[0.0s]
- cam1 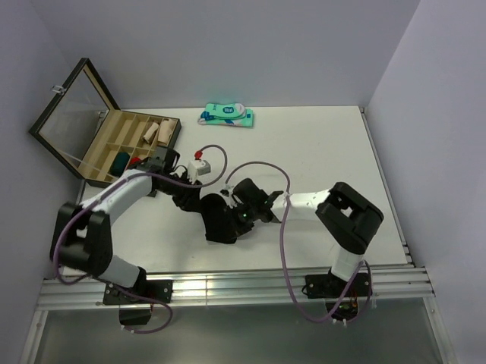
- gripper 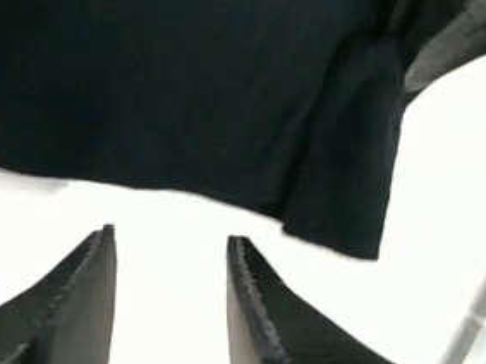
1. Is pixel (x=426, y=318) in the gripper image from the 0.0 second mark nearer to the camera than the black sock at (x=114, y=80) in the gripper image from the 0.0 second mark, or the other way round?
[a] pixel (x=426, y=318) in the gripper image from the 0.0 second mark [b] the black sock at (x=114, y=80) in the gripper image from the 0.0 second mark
[b]
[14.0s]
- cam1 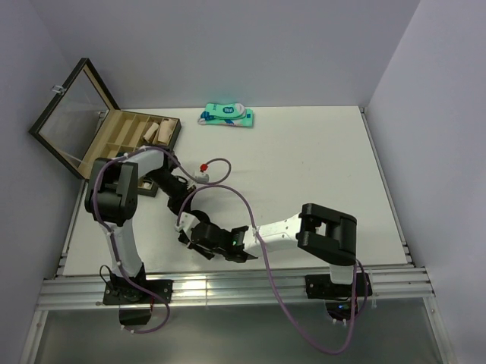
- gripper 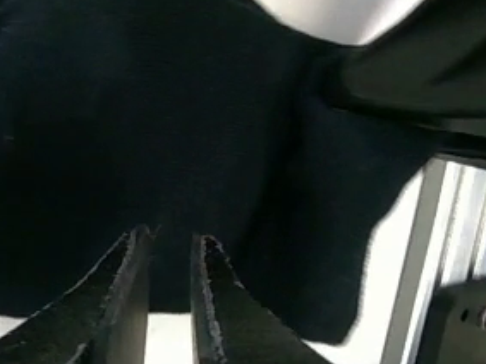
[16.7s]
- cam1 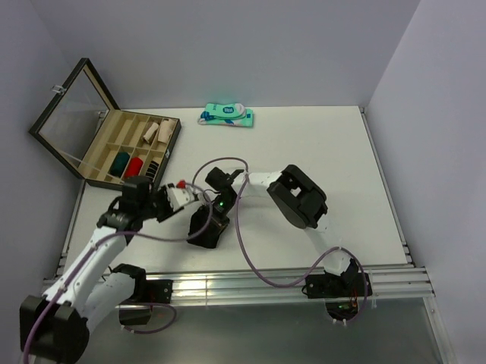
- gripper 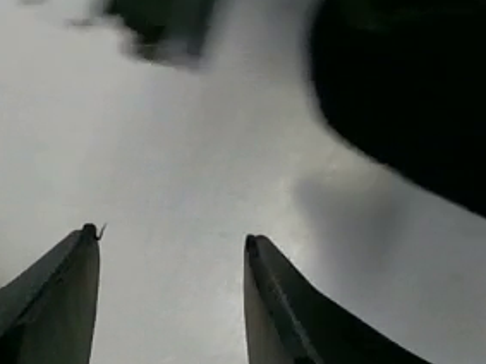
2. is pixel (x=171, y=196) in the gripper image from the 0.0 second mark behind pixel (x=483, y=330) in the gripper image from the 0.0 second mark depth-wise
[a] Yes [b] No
[b]
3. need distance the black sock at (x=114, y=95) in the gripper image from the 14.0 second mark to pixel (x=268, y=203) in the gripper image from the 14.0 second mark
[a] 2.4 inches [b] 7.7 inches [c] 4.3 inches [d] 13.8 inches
[a]
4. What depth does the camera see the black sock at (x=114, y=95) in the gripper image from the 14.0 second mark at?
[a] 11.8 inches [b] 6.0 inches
[b]
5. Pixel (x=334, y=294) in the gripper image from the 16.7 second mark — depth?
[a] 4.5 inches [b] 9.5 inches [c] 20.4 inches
[b]
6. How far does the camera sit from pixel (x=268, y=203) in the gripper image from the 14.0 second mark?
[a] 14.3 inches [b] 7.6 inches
[b]
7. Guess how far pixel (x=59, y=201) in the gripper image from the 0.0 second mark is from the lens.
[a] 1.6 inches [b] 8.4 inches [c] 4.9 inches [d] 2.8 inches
[b]
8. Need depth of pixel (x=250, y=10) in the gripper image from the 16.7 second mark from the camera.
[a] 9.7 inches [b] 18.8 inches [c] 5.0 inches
[a]
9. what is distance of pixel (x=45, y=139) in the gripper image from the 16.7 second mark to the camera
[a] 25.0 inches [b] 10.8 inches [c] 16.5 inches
[b]
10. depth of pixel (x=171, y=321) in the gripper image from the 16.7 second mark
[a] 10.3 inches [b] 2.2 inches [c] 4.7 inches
[a]
